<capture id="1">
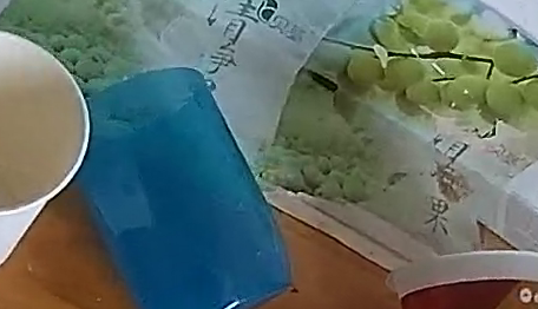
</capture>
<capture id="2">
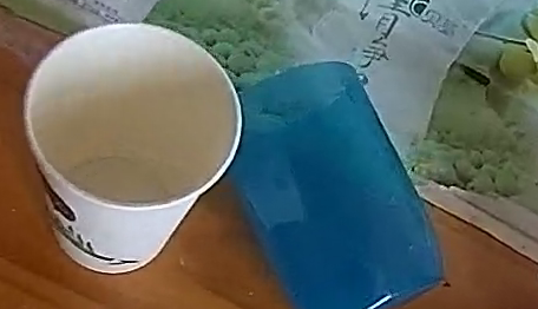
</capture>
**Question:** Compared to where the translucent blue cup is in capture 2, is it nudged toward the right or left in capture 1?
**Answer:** Left

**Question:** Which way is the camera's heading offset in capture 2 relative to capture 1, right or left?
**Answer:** Left

